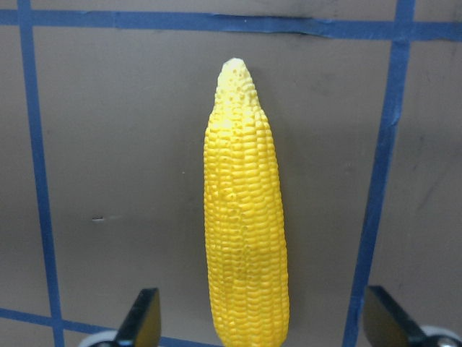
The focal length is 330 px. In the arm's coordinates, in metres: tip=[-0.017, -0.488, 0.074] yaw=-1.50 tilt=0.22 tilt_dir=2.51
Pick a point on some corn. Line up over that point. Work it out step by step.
Corn: pixel (246, 249)
Going straight down, the gripper lands at: (262, 259)
Error right in the picture ≈ -0.010 m
Error up in the picture ≈ 0.007 m
Picture right, in the arm's axes = (cos(yaw), sin(yaw)) = (cos(-1.50), sin(-1.50)) = (0.071, -0.997)
Picture up, in the arm's axes = (-sin(yaw), cos(yaw)) = (0.997, 0.071)
Move = error right × picture right + error up × picture up = -0.010 × (0.071, -0.997) + 0.007 × (0.997, 0.071) = (0.006, 0.010) m
New position = tip + move = (-0.017, -0.488) + (0.006, 0.010) = (-0.011, -0.478) m
Length of the move = √(0.006² + 0.010²) = 0.012 m
Lined up before the move (within 0.02 m)? 0.012 < 0.02, so yes
